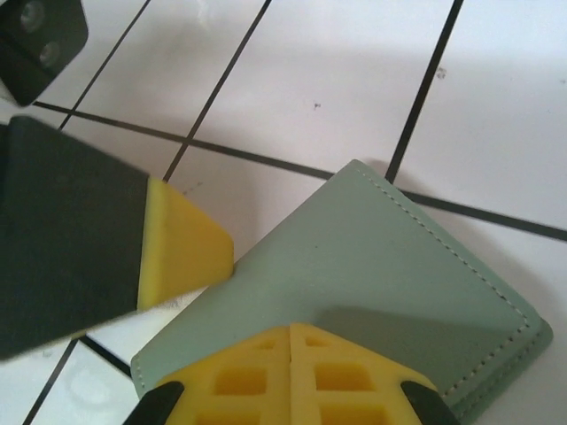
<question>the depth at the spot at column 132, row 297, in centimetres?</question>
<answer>around 8.5 centimetres</answer>
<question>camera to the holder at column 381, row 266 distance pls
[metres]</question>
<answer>around 0.101 metres</answer>
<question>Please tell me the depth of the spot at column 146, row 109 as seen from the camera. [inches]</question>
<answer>around 7.6 inches</answer>
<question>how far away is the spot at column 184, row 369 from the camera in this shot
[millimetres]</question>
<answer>around 69 millimetres</answer>
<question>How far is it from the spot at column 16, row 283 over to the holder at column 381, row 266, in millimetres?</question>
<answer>around 90 millimetres</answer>
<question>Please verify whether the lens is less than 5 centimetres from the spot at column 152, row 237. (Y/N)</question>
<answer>N</answer>
